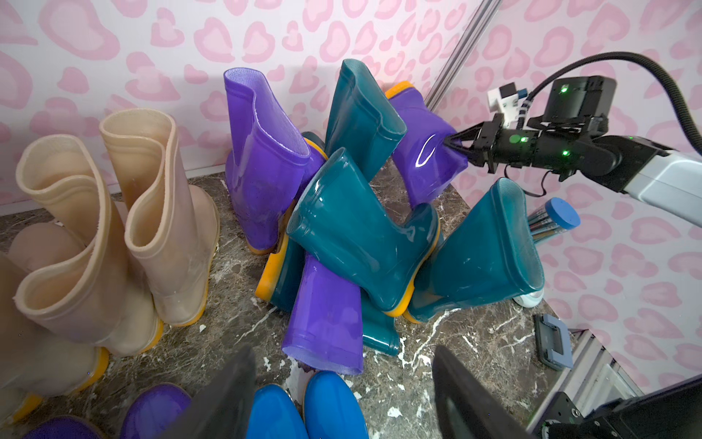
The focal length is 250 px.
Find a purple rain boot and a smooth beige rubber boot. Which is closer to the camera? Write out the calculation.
Purple rain boot: at (269, 157), depth ≈ 28.9 cm
Smooth beige rubber boot: at (172, 229), depth ≈ 20.0 cm
Compare the depths: 20.0 < 28.9
Closer to the camera: smooth beige rubber boot
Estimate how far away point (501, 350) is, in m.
0.531
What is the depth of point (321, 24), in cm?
46.0
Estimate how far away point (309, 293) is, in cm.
31.9
